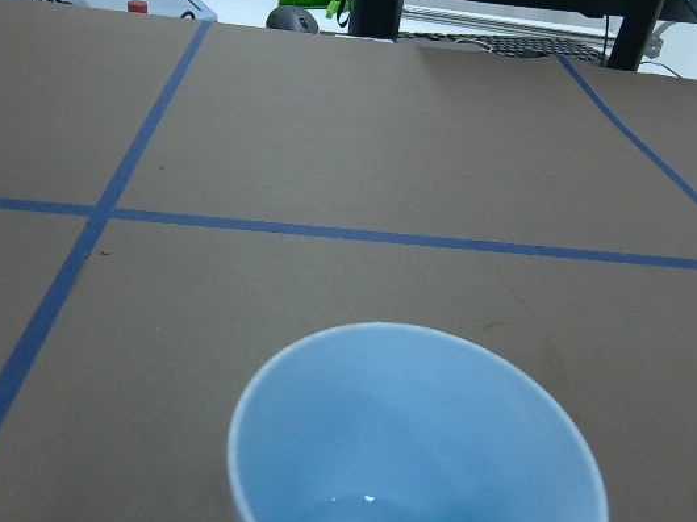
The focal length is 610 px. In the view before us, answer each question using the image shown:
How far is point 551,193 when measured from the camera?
1.399 feet

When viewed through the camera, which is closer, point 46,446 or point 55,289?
point 46,446

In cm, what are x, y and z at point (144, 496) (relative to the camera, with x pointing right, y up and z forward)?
(-6.8, -7.8, 20.0)

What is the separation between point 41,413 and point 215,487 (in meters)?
0.072

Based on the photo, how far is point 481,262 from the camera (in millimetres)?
343

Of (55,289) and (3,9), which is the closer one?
(55,289)

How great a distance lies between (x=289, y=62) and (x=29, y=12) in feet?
0.891

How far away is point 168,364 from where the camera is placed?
9.74 inches

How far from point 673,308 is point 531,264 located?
7.7 cm

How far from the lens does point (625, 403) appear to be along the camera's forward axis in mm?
270

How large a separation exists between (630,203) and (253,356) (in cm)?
30.6

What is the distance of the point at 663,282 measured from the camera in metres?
0.354

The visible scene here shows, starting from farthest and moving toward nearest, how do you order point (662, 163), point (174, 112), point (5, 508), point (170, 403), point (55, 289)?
point (662, 163) > point (174, 112) > point (55, 289) > point (170, 403) > point (5, 508)

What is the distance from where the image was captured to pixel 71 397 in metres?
0.227

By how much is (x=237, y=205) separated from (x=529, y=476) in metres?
0.247

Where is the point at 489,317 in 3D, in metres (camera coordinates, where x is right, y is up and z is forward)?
(0.070, -0.028, 0.305)

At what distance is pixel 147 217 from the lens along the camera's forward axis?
1.088 feet

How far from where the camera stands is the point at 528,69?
66.1 cm

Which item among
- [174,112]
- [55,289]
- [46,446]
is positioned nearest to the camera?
[46,446]

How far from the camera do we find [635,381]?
28.2 cm

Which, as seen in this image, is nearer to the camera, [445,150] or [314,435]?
[314,435]

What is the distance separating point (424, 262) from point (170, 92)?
0.880 feet

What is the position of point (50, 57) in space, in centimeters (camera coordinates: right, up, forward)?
(-25.3, 17.3, 50.3)
